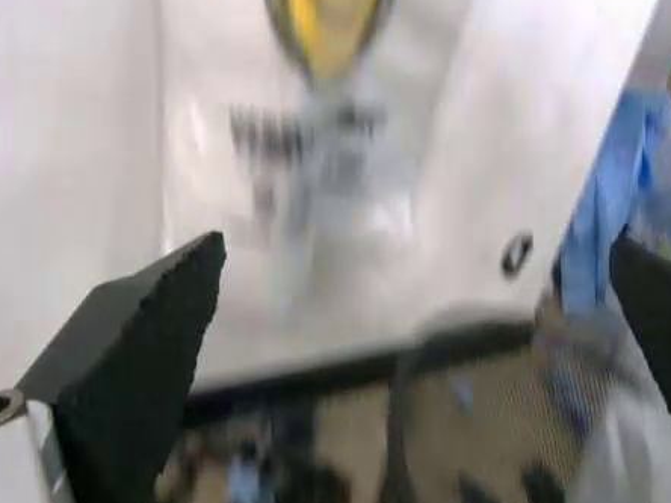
the point at (523, 429) observed depth	69 centimeters
which farther the point at (88, 171) or the point at (609, 98)	the point at (609, 98)
closer: the point at (18, 191) or the point at (419, 453)	the point at (18, 191)
the point at (543, 482) z-depth	63 centimeters
dist the point at (543, 482) to the point at (88, 171)	59 centimeters
